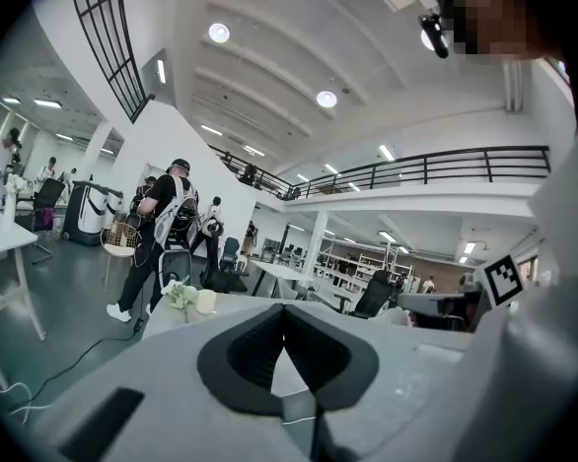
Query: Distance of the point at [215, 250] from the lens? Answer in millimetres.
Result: 1600 millimetres
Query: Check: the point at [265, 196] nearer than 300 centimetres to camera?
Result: no
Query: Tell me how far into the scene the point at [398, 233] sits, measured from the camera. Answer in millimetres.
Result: 4297 millimetres
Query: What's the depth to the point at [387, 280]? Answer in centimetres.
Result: 156.6 centimetres
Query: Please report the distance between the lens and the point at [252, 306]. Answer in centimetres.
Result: 80.4 centimetres
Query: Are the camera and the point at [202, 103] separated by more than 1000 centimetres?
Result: no
